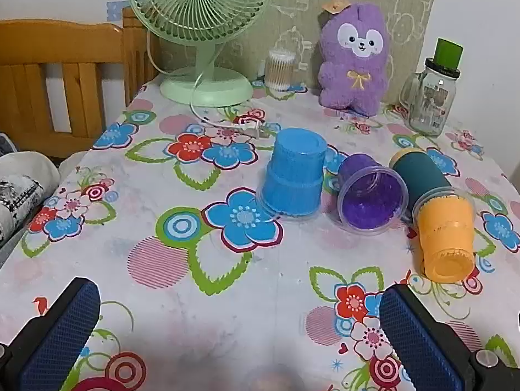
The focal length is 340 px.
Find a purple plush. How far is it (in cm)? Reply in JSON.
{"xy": [354, 39], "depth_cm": 56.4}
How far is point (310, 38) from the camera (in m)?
0.646
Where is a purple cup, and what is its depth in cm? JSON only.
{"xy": [372, 195], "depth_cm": 38.3}
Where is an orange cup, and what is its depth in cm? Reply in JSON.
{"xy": [443, 218], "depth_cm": 29.7}
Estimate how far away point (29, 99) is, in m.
0.739
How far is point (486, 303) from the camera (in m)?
0.275
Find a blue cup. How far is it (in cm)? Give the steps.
Pixel: (293, 178)
Endpoints: (286, 214), (303, 129)
Span in pixels = sqrt((303 - 286)^2 + (214 - 129)^2) = 87 px
Real span ≈ 9.1 cm
Distance = focal length * real span / span in pixels = 340 * 9.1 / 87 = 35.6 cm
